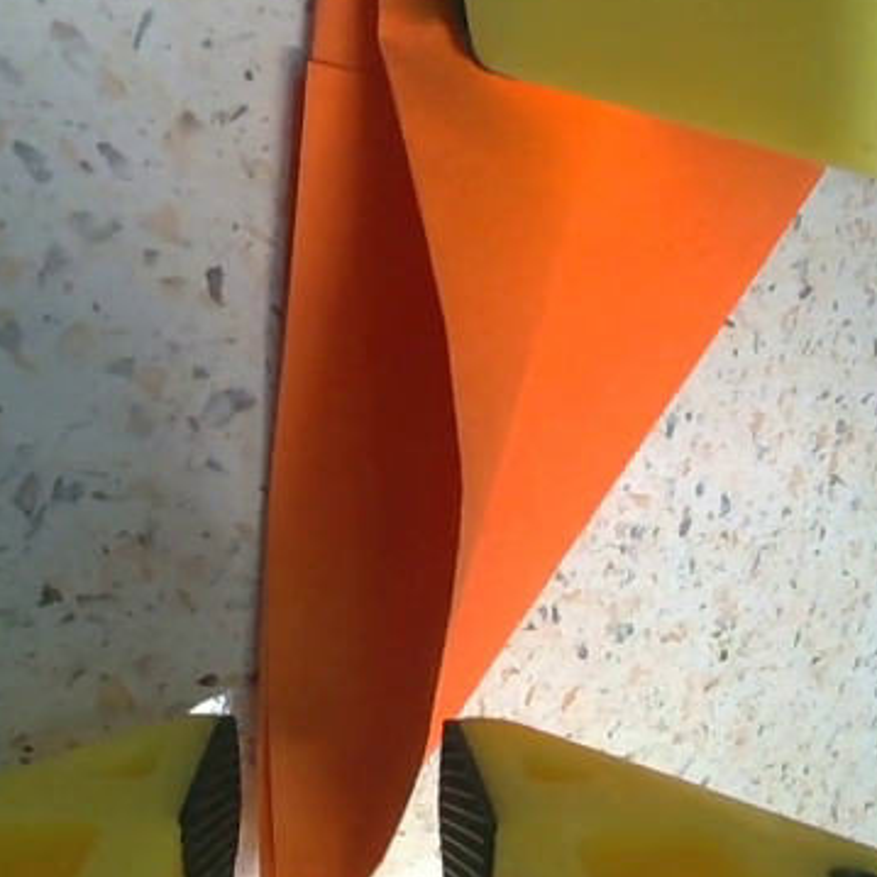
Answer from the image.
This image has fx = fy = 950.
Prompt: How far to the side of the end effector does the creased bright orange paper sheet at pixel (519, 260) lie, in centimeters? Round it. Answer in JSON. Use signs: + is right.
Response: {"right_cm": 2}

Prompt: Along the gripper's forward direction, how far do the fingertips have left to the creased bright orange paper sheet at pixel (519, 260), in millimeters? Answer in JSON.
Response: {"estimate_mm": 39}

